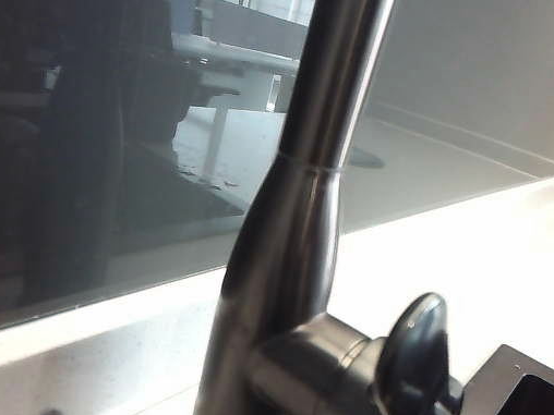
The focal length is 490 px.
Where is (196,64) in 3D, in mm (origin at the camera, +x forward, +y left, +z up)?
(216, 34, 61)

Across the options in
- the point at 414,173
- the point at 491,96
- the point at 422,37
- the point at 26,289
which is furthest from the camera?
the point at 491,96

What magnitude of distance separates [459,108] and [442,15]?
0.120 meters

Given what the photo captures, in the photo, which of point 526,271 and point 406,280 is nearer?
point 406,280

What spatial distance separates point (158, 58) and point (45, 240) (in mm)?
84

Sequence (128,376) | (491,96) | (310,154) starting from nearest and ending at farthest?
(310,154) < (128,376) < (491,96)

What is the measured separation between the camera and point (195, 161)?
0.775ft

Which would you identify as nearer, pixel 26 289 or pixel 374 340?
pixel 374 340

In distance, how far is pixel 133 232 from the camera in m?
0.225

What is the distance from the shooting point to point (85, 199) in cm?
20.1

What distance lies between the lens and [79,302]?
0.216 meters

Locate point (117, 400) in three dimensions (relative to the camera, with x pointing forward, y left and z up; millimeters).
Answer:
(224, 72, -87)

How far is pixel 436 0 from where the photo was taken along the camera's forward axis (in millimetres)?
360

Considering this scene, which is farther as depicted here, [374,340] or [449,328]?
[449,328]

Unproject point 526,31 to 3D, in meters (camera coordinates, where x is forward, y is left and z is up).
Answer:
(0.517, -0.259, 0.184)

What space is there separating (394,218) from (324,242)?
308 millimetres

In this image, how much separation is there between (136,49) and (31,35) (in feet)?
0.128

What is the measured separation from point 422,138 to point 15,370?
1.183 feet

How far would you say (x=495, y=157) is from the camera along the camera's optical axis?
2.016 ft

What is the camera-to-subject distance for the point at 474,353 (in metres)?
0.365

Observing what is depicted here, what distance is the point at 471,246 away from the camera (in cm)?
62.1

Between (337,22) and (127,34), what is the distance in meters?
0.083

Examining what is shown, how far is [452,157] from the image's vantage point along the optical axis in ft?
1.664
